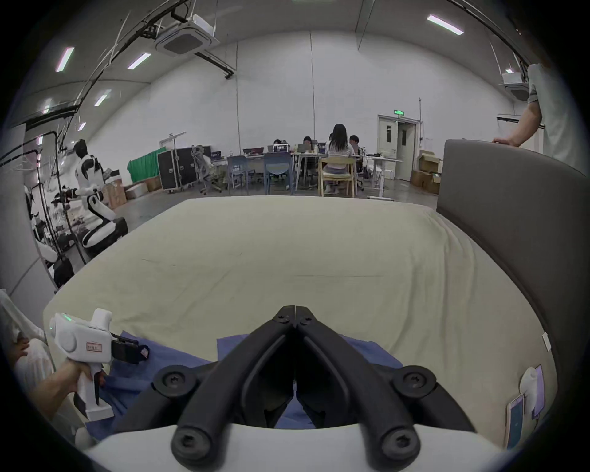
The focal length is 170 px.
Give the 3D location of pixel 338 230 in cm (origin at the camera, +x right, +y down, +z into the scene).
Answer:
(18.2, -2.4, 70.7)

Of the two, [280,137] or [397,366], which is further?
[280,137]

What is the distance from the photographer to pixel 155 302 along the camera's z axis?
35.8 centimetres

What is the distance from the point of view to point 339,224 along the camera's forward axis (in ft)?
2.514

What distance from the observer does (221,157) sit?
12.461 feet

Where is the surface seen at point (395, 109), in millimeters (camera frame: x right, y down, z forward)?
(3266, -4106, 4059)

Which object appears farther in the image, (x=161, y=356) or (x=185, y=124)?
(x=185, y=124)

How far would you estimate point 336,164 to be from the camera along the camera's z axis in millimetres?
2536

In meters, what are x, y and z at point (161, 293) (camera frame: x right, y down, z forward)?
(-0.381, 0.164, 0.388)

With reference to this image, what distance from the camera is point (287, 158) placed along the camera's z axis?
269.6 cm

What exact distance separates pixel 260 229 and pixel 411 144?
257.08 inches

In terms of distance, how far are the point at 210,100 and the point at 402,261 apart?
735.0cm

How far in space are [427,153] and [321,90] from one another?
406.2 centimetres

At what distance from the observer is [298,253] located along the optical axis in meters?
0.571

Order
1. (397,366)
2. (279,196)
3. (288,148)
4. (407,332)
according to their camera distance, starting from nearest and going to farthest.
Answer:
(397,366), (407,332), (279,196), (288,148)

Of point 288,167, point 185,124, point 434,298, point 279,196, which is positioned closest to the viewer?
point 434,298

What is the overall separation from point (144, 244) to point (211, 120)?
650.2cm

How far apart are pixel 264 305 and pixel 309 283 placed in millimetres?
131

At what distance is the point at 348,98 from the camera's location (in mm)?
4191

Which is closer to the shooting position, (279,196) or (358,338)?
(358,338)

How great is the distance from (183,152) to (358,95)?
5654 millimetres

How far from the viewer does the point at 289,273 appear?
1.577 feet

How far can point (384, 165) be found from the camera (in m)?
2.489
